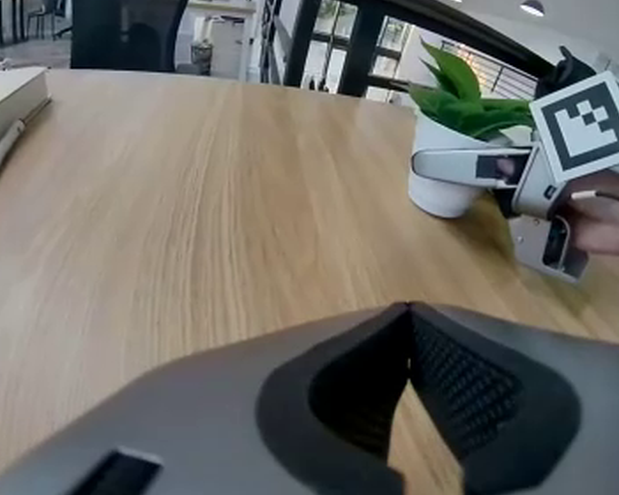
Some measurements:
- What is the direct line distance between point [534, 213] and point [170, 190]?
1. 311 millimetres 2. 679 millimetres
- 1. 311 millimetres
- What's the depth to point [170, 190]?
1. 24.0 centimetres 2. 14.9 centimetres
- 1. 24.0 centimetres
